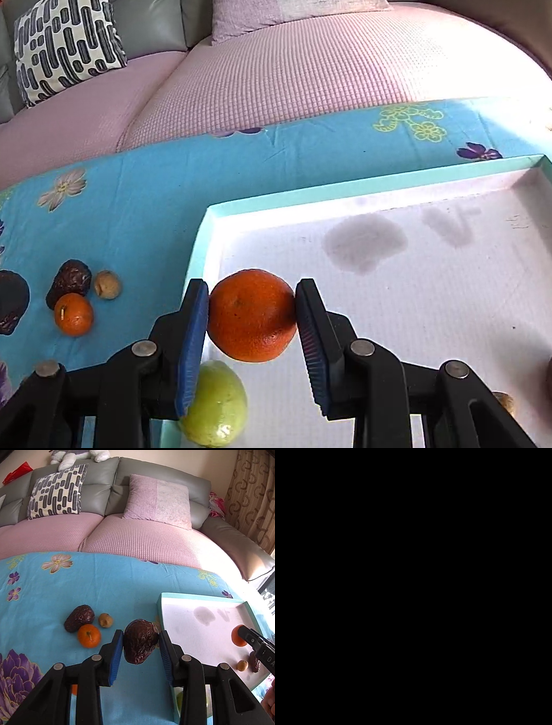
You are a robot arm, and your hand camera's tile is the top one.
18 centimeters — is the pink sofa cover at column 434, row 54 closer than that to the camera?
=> no
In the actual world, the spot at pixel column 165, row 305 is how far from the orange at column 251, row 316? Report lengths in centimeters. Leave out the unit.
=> 14.3
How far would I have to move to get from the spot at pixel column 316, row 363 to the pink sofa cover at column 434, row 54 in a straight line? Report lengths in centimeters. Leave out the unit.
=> 47.5
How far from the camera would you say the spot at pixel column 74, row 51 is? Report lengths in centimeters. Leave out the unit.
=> 64.9
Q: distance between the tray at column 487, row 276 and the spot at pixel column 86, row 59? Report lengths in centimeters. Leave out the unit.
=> 93.3
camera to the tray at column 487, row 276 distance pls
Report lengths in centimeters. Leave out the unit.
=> 18.4
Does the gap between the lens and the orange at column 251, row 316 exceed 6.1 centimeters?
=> yes
